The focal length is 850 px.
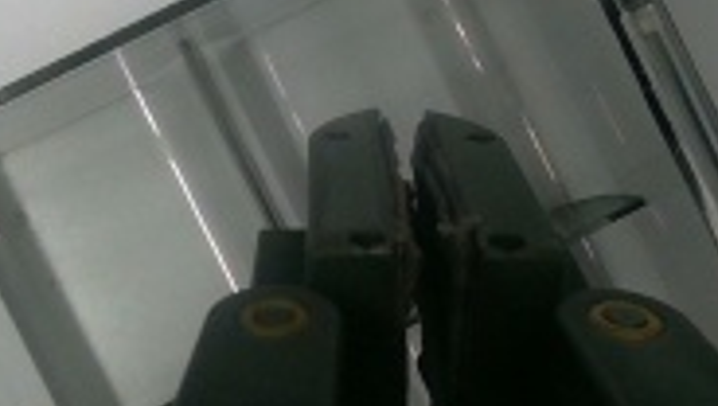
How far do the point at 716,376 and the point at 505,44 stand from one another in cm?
11.1

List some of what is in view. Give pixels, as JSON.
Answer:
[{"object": "clear box", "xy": [76, 208]}]

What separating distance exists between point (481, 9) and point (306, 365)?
11.5 cm

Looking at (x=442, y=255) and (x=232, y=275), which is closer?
(x=442, y=255)

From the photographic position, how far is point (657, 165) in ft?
0.446

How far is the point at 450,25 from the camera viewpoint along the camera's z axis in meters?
0.168

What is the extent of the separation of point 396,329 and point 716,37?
12.5 centimetres

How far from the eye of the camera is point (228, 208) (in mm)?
166

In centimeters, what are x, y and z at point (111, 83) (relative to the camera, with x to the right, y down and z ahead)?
(-4.3, -2.1, 14.5)

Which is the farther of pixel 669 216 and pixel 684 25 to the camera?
pixel 684 25

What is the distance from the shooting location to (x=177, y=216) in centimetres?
16.6

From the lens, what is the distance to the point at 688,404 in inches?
2.53

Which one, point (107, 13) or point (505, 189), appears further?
point (107, 13)

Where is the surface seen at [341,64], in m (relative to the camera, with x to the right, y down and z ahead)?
(-0.004, -0.027, 0.166)

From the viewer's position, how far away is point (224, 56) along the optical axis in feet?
0.536

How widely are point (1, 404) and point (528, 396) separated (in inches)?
4.86

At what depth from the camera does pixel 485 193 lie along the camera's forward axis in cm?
8.8

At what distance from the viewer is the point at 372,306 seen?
0.264 ft
